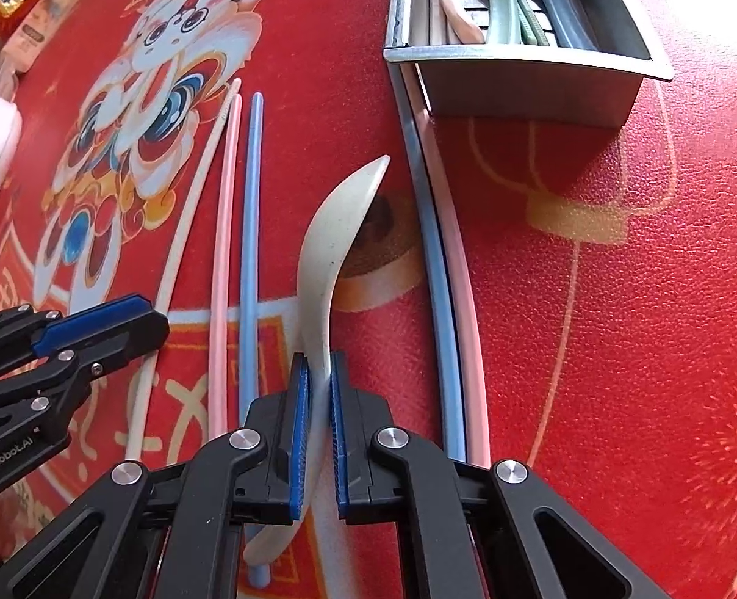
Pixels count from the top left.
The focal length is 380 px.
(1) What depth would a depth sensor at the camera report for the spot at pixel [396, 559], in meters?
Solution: 0.110 m
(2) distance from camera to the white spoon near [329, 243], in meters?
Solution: 0.108 m
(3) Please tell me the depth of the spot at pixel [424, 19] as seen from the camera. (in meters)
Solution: 0.119 m
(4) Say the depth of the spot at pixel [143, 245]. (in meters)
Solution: 0.172 m
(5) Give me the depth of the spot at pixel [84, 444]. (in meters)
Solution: 0.162 m
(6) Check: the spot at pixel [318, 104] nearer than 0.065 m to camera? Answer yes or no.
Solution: no
